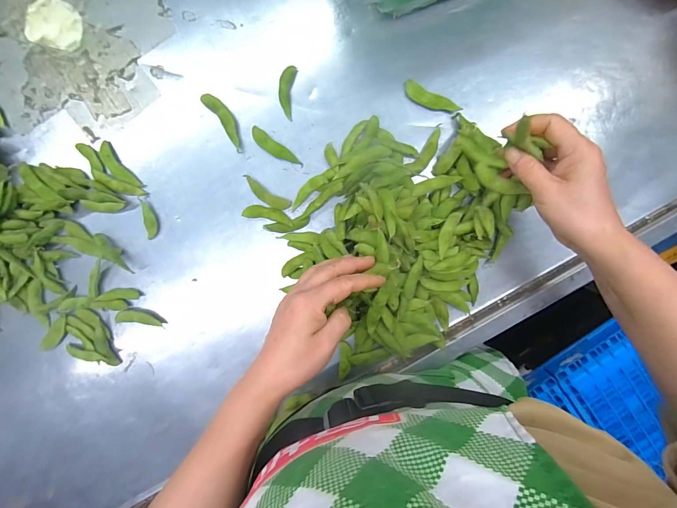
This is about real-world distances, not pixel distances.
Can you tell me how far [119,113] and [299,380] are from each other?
1.200 feet

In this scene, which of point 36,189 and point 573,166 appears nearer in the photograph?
point 573,166

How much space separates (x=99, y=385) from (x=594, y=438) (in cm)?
51.0

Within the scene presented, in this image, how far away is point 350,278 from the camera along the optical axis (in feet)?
0.981

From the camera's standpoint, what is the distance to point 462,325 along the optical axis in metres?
0.418

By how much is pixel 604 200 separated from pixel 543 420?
18.5cm

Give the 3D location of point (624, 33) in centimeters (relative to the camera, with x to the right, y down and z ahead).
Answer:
(31.7, -24.4, 37.8)

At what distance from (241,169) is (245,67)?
4.42 inches

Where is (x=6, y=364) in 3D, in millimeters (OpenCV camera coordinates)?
(-419, 140, 438)

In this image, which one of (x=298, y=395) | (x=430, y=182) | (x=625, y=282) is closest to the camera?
(x=625, y=282)

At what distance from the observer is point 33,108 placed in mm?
395

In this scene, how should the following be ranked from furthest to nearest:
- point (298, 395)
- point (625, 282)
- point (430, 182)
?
point (298, 395), point (430, 182), point (625, 282)

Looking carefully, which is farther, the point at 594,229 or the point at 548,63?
the point at 548,63

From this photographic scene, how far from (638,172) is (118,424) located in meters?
0.697

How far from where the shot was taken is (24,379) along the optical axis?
0.439 meters

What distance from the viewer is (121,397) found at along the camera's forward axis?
1.414ft

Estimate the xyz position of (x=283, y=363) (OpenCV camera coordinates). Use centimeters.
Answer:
(-4.3, 8.6, 26.9)

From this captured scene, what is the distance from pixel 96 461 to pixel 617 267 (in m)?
0.617

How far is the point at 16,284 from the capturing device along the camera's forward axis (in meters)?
0.411

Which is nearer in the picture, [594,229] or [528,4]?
[594,229]

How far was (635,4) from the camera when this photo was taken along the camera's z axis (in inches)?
14.87

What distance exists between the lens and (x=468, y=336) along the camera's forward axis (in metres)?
0.399

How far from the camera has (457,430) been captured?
0.624 ft
